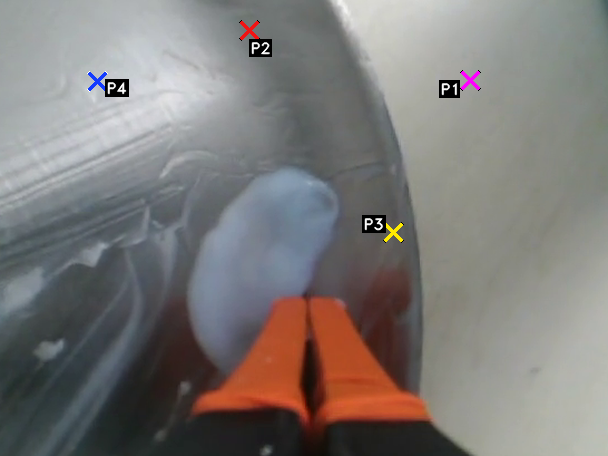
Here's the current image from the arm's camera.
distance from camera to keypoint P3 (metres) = 0.127
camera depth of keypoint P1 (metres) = 0.146
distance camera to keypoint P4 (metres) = 0.113
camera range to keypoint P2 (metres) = 0.121
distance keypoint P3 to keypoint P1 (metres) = 0.051
